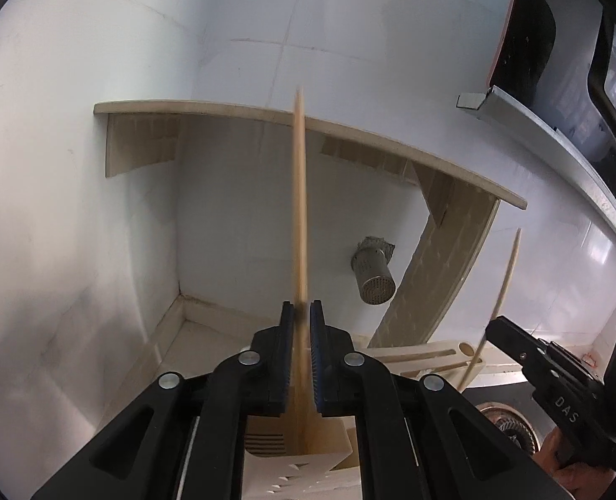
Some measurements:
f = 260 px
Operator: What depth would a depth sensor at the camera report for point [176, 295]?
Robot: About 34.2 centimeters.
Operator: How far back from the lens is point [375, 220]?
Robot: About 28.6 centimeters.
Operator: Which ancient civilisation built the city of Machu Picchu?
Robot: The Inca
Operator: Depth check: is point [288, 136] in front of the cream holder near [297, 469] from the camera's point of view? Reply YES or NO.
Robot: NO.
Operator: From where this photo was taken, how far away is point [186, 333]?
Robot: About 33.8 centimeters.
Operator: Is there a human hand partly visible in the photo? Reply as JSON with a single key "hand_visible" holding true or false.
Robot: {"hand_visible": true}
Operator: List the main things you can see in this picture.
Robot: Chopsticks, cream holder, wooden shelf, pipe, tiled wall, black grippers
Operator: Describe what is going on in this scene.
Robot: A black two-fingered gripper is reaching toward a long, thin wooden stick above a cream-coloured holder. Behind it are a pale wall, a curved-looking shelf and a short round pipe. On the right, a hand is near another black device, beside a second thin stick.
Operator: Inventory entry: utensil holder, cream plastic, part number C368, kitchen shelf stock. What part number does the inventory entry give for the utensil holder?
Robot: The part number given for the utensil holder is C368.
